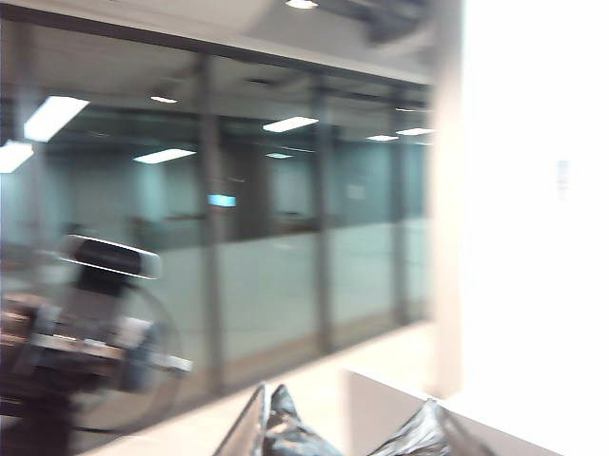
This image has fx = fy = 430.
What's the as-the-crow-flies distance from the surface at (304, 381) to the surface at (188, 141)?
199 centimeters
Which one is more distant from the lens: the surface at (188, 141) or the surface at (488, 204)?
the surface at (188, 141)
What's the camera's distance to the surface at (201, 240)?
309 centimeters
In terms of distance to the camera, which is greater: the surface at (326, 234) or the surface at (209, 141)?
the surface at (326, 234)
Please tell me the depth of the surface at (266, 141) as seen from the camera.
341 centimeters
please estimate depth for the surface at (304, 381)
332 centimeters
